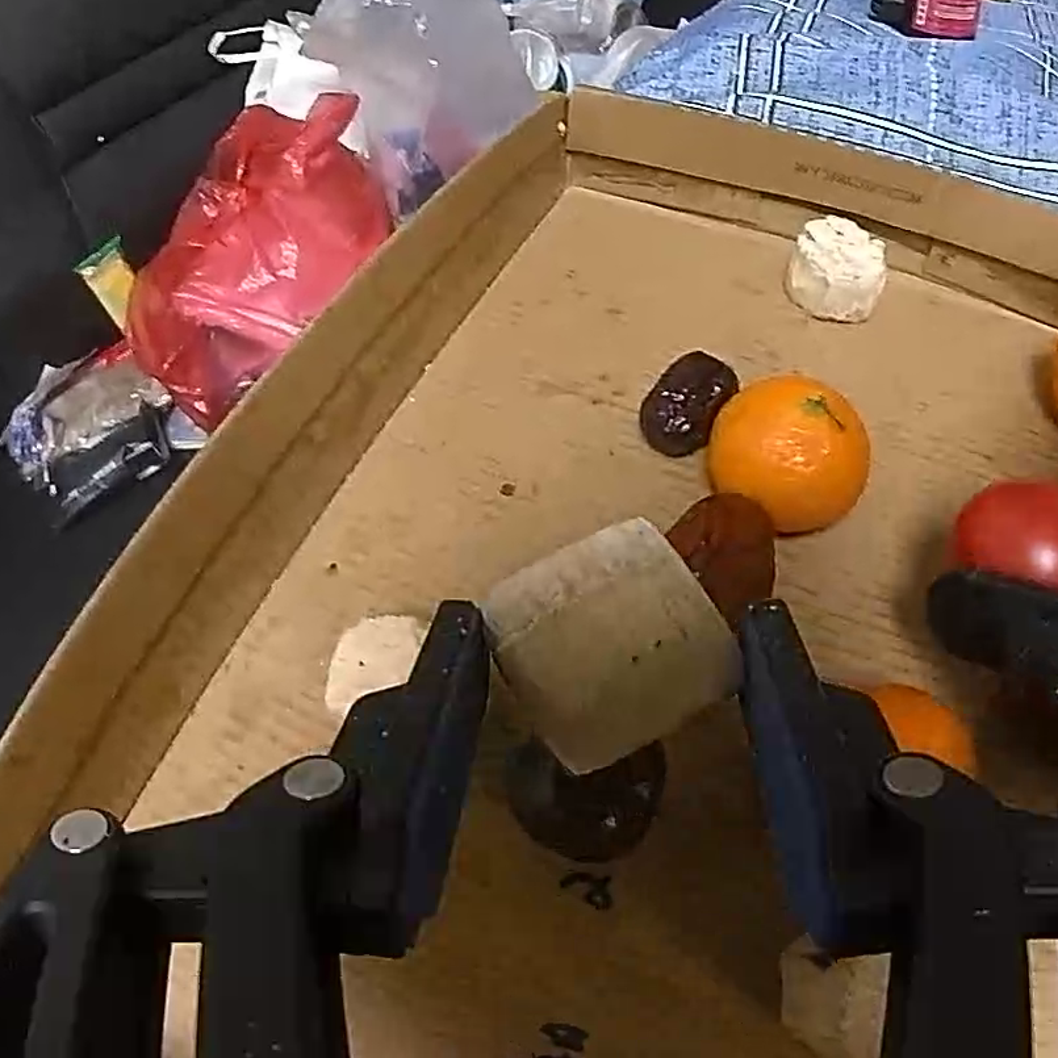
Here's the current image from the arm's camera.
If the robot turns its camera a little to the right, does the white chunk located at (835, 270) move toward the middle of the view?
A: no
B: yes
B
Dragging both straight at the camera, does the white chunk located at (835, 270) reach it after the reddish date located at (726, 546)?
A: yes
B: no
A
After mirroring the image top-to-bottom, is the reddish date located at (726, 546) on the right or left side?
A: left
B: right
B
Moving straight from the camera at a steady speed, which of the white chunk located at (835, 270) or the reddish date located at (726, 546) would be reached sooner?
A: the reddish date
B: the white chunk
A
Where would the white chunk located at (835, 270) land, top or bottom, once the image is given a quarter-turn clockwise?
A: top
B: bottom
B
